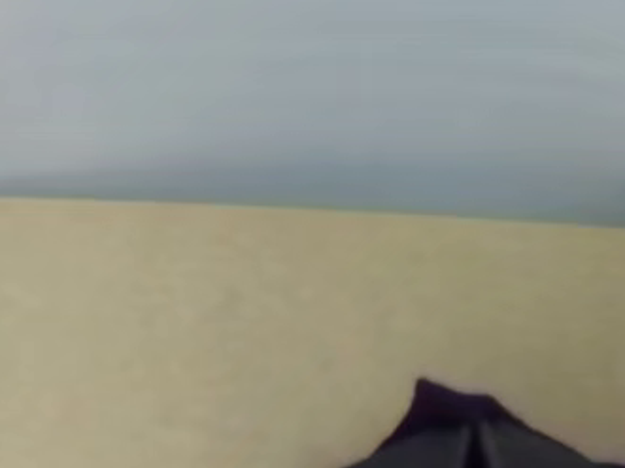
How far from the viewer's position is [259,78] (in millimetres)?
350

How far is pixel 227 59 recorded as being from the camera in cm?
34.1

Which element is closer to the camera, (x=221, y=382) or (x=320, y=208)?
(x=221, y=382)

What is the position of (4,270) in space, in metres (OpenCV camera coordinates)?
(-0.192, 0.020, 0.371)

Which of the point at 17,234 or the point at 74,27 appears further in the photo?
the point at 17,234

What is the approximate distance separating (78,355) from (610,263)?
0.322m

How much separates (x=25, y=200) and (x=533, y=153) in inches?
13.03

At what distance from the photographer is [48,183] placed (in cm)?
41.0

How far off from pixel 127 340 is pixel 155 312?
23mm

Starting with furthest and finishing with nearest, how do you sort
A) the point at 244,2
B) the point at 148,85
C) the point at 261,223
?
the point at 261,223
the point at 148,85
the point at 244,2

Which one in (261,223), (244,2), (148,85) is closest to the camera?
(244,2)

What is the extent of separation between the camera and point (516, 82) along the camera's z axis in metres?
0.349

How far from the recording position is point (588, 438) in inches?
12.16

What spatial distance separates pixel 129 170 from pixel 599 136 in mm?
298

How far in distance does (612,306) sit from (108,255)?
0.303 meters

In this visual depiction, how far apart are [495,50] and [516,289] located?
0.457 ft

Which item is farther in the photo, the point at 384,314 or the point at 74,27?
the point at 384,314

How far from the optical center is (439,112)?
14.49 inches

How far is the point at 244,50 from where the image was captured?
33.6 centimetres

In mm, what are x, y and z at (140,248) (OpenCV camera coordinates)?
(-103, 7, 380)

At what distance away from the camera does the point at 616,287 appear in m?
0.366

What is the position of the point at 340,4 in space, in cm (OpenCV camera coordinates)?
(1.0, -11.5, 31.4)

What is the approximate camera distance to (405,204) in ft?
1.407
